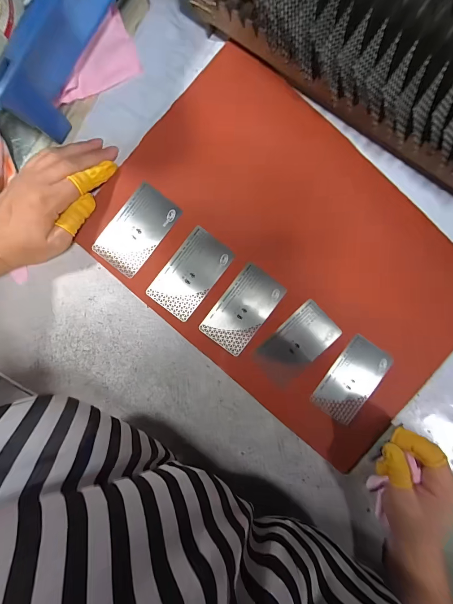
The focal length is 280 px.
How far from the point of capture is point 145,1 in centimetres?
28.8

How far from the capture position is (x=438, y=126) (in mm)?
230

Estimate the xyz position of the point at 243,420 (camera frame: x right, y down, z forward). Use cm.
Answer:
(1.8, 12.8, 30.4)

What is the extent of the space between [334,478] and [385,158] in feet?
1.14

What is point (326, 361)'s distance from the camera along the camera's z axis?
296mm

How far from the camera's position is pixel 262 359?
0.29 meters

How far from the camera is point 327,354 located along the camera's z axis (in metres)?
0.30

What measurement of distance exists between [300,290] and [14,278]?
295 mm

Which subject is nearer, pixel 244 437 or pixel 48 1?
pixel 48 1

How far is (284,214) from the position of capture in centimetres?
27.9

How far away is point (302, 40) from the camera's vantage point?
23.1cm

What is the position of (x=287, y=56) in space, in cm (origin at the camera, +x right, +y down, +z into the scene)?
(5.2, -20.9, 24.3)

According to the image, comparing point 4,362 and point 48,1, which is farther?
point 4,362

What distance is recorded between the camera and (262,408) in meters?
0.30

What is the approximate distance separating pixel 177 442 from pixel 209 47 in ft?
1.38

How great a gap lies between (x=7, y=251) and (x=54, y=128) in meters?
0.13

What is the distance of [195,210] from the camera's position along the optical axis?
0.29 meters

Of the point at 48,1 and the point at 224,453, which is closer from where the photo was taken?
the point at 48,1

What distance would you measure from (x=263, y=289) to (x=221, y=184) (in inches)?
4.43

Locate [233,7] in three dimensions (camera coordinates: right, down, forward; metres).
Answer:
(0.006, -0.255, 0.248)

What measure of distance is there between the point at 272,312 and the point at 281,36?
0.786 feet
